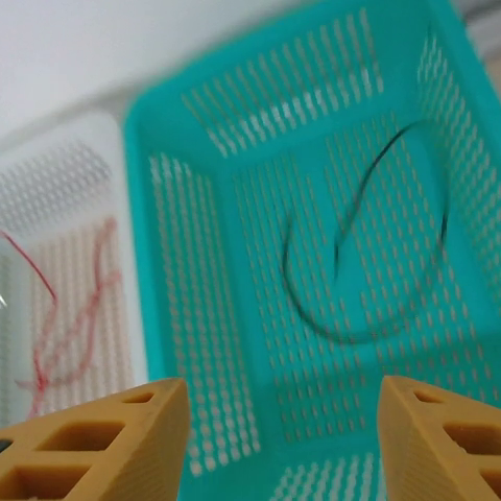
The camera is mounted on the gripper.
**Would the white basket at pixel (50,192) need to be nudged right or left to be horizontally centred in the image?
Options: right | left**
right

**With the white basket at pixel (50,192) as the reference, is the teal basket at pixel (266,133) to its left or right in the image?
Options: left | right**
right

